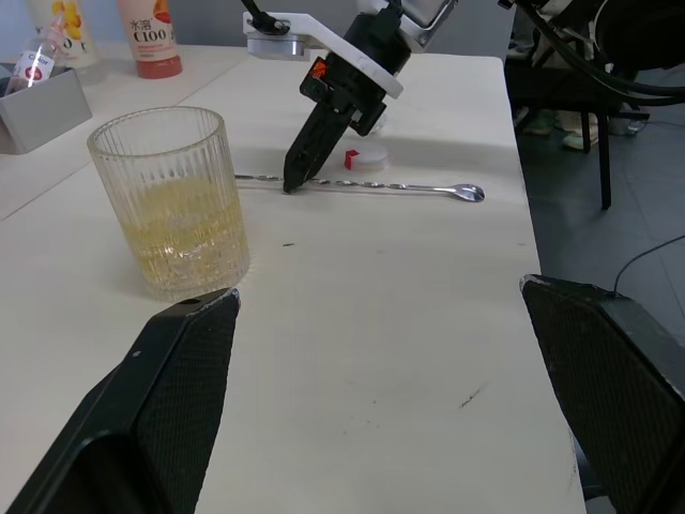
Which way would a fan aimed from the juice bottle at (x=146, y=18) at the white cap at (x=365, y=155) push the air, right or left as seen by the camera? Right
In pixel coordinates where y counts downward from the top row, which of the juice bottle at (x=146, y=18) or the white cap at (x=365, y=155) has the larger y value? The white cap
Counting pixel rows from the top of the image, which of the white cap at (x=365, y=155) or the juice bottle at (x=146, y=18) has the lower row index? The juice bottle
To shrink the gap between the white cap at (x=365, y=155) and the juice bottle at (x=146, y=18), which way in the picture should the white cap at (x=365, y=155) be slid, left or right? Left
